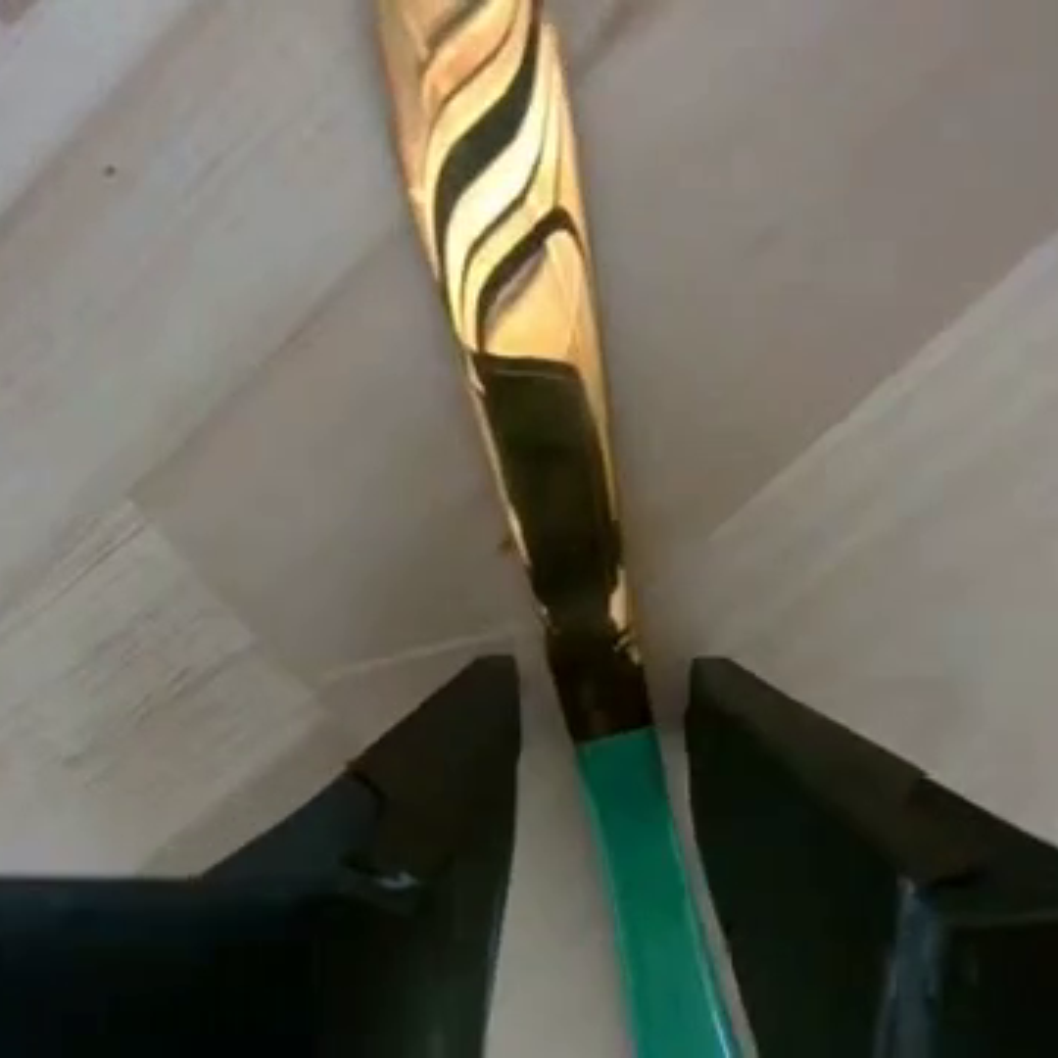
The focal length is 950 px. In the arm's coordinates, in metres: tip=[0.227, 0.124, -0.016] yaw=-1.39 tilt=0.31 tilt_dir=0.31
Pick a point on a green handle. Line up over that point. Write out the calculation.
Green handle: at (680, 1012)
Where the gripper would land: (569, 704)
Offset right in the image ≈ 0.012 m
Offset up in the image ≈ -0.031 m
Image right, in the arm's axes = (cos(yaw), sin(yaw)) = (cos(-1.39), sin(-1.39)) = (0.180, -0.984)
Image up, in the arm's axes = (-sin(yaw), cos(yaw)) = (0.984, 0.180)
Move = offset right × image right + offset up × image up = 0.012 × (0.180, -0.984) + (-0.031) × (0.984, 0.180) = (-0.028, -0.017) m
New position = tip + move = (0.227, 0.124) + (-0.028, -0.017) = (0.199, 0.107) m
Length of the move = √((-0.028)² + (-0.017)²) = 0.033 m
Already lined up (within 0.02 m)? 0.033 ≥ 0.02, so no
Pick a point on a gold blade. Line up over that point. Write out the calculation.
Gold blade: at (468, 48)
Where the gripper would land: (569, 704)
Offset right in the image ≈ -0.010 m
Offset up in the image ≈ 0.067 m
Image right, in the arm's axes = (cos(yaw), sin(yaw)) = (cos(-1.39), sin(-1.39)) = (0.180, -0.984)
Image up, in the arm's axes = (-sin(yaw), cos(yaw)) = (0.984, 0.180)
Move = offset right × image right + offset up × image up = -0.010 × (0.180, -0.984) + 0.067 × (0.984, 0.180) = (0.064, 0.022) m
New position = tip + move = (0.227, 0.124) + (0.064, 0.022) = (0.291, 0.146) m
Length of the move = √(0.064² + 0.022²) = 0.068 m
Already lined up (within 0.02 m)? 0.068 ≥ 0.02, so no
